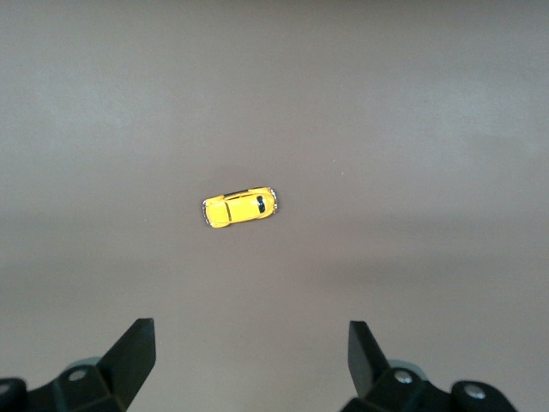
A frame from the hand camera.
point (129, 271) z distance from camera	53.0cm
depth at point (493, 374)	56.8cm
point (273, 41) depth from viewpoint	48.0cm
